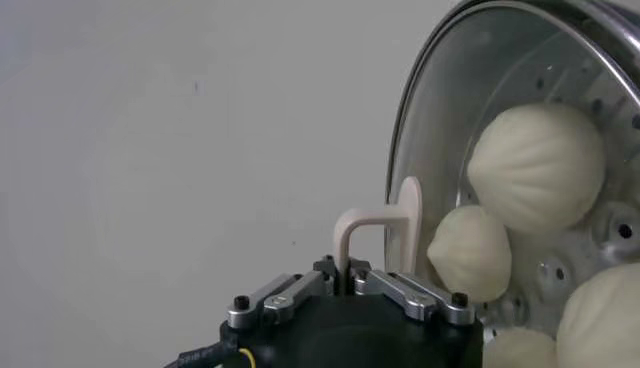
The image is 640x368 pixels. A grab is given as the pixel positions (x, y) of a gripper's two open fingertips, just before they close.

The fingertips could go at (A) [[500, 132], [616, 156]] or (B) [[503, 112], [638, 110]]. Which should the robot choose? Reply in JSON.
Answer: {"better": "A", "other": "slips"}

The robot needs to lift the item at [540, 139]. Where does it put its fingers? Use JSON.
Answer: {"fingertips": [[509, 106], [606, 208]]}

